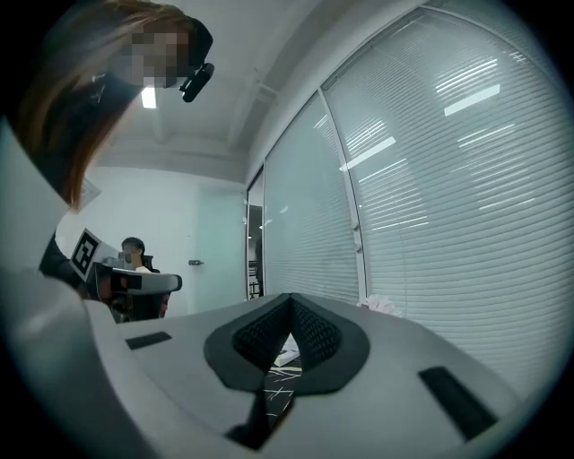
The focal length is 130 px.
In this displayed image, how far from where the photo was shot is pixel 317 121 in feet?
2.841

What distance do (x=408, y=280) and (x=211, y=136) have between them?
11.440 ft

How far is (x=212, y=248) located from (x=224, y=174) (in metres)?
1.407

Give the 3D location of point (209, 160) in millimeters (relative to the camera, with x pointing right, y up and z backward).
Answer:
(-1547, 1280, -2245)

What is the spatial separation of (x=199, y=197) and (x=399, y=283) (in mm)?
2627

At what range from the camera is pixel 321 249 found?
77.1cm

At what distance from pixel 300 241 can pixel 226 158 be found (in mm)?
2513

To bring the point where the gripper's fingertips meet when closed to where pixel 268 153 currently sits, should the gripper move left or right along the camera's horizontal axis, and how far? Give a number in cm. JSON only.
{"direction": "left", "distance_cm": 26.2}

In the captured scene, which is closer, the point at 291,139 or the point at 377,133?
the point at 377,133

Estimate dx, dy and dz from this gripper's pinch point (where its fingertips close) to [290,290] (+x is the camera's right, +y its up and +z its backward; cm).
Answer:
(1.3, -44.9, -89.5)

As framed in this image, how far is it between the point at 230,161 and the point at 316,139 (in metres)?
2.228

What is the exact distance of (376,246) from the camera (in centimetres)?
49.8

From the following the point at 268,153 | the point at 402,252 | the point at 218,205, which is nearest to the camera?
the point at 402,252

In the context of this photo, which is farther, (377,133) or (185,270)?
(185,270)

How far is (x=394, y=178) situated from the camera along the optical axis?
0.443m

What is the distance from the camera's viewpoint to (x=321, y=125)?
830mm

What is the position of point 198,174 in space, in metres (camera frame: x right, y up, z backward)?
(-1.642, 0.954, -2.093)

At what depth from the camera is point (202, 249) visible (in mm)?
1886

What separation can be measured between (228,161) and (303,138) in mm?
2053

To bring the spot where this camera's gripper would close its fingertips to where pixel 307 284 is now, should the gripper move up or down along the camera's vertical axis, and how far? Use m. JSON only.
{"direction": "down", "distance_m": 0.327}

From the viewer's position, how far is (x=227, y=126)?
85.30 inches

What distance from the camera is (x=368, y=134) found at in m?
0.533

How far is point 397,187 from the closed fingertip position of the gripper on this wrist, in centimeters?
57.3

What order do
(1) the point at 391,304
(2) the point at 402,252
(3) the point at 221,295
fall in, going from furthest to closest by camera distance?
1. (3) the point at 221,295
2. (2) the point at 402,252
3. (1) the point at 391,304

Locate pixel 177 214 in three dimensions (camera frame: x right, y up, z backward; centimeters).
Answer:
(-179.0, 19.6, -179.3)

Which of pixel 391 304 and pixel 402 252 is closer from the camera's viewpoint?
pixel 391 304

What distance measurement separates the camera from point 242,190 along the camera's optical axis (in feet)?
8.076
